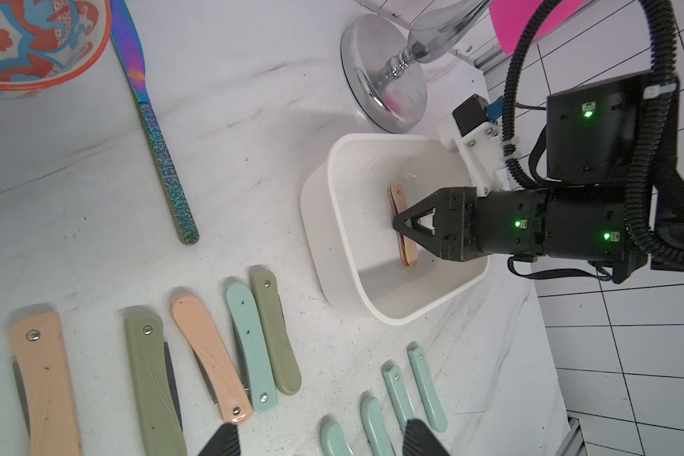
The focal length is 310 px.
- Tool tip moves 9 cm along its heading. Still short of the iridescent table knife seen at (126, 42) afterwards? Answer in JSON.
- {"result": true}
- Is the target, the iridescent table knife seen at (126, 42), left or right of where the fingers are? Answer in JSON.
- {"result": "left"}
